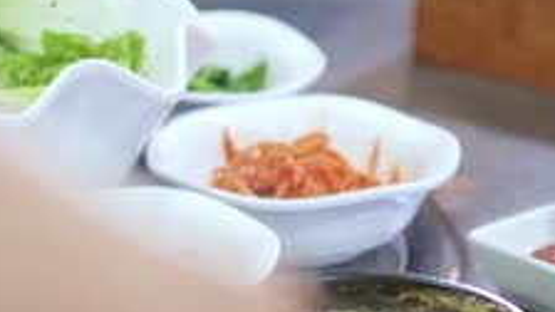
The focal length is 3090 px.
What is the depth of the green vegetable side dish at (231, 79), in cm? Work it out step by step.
Opposite edges: (189, 81), (268, 75)
Physical size ≈ 3.7 cm
Apparent size = √((268 - 189)² + (81 - 75)²) = 79 px
Depth = focal length × physical size / apparent size = 3090 × 3.7 / 79 = 144.7 cm
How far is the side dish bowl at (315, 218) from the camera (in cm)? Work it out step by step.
Opposite edges: (145, 159), (462, 159)
Physical size ≈ 13.4 cm
Apparent size = 462 - 145 = 317 px
Depth = focal length × physical size / apparent size = 3090 × 13.4 / 317 = 130.6 cm
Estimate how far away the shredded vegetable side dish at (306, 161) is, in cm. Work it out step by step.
Opposite edges: (211, 175), (403, 175)
Physical size ≈ 8.0 cm
Apparent size = 403 - 211 = 192 px
Depth = focal length × physical size / apparent size = 3090 × 8.0 / 192 = 128.8 cm
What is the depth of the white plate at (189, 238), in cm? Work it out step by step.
Opposite edges: (104, 190), (277, 266)
Physical size ≈ 7.3 cm
Apparent size = √((277 - 104)² + (266 - 190)²) = 189 px
Depth = focal length × physical size / apparent size = 3090 × 7.3 / 189 = 119.3 cm
